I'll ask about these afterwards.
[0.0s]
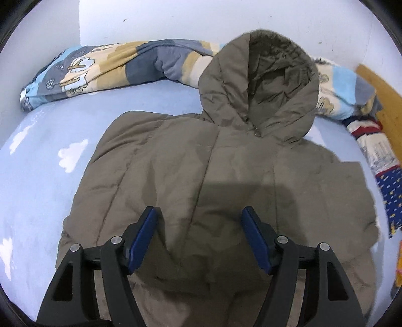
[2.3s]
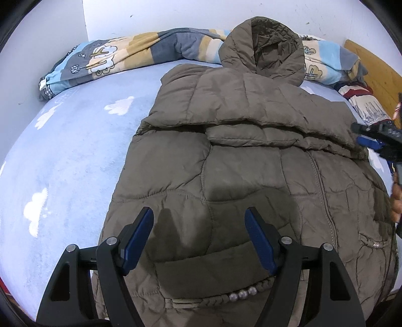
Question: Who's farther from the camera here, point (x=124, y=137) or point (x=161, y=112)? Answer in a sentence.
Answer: Of the pair point (x=124, y=137) and point (x=161, y=112), the one farther out is point (x=124, y=137).

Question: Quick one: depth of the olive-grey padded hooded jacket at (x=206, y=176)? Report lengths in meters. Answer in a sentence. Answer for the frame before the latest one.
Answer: The range from the camera to the olive-grey padded hooded jacket at (x=206, y=176) is 0.132 metres.

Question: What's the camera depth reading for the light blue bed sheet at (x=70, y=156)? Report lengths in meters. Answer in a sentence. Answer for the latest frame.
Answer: As far as I can tell, the light blue bed sheet at (x=70, y=156) is 0.221 metres from the camera.

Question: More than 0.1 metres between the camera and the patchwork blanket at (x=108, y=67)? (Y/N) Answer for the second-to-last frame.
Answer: Y

